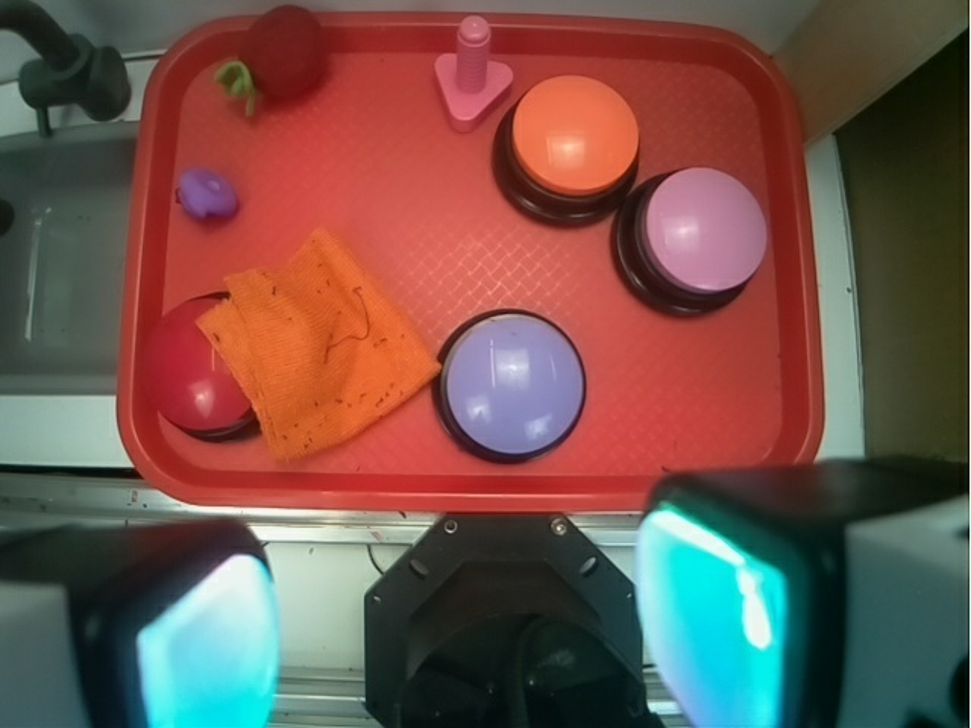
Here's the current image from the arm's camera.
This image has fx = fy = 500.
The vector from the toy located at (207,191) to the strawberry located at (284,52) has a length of 9.2 cm.
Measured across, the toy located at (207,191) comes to 3.2 cm.
